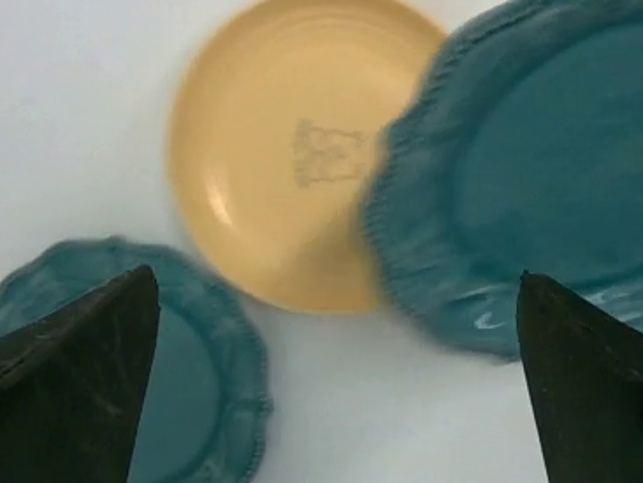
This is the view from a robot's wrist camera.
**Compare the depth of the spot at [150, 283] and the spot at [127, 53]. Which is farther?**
spot at [127, 53]

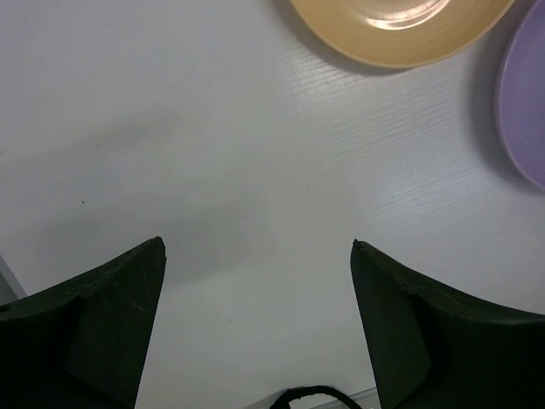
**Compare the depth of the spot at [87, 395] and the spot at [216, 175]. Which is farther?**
spot at [216, 175]

